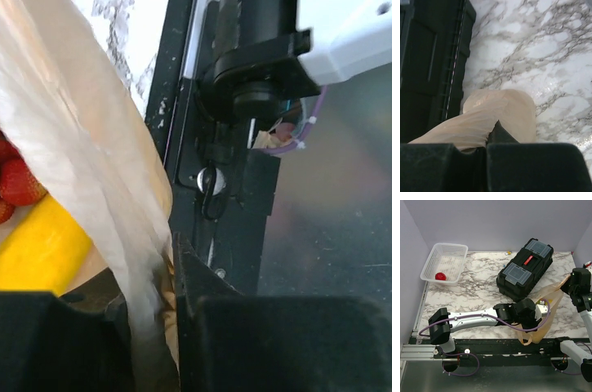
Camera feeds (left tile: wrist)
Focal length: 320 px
Input: What's the range from the camera to the black rail at x=228, y=163? (in millimeters) Roughly is fine.
Output: 333 millimeters
Input: nearer the camera? the yellow oval fruit at x=37, y=248 or the spot at pixel x=65, y=200
Output: The spot at pixel x=65, y=200
Input: Let me know the depth of the spot at pixel x=203, y=197. (in millimeters) Roughly is fine.
Output: 326 millimeters
Input: quick q: the spot at pixel x=292, y=89 under 100 millimeters from the cam? (yes/no)
Output: No
